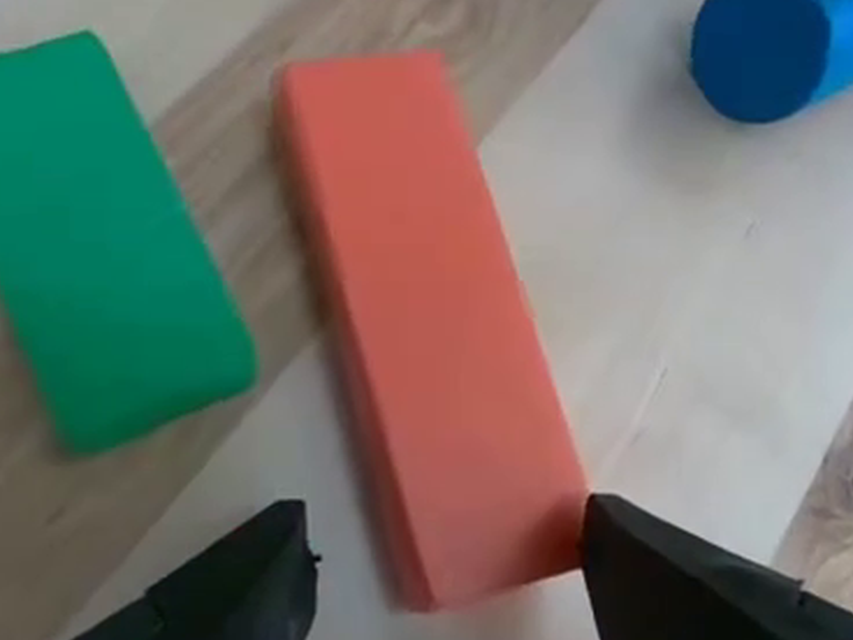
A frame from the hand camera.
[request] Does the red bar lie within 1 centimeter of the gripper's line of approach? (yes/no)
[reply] no
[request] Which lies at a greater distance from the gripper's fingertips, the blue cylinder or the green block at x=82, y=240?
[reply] the blue cylinder
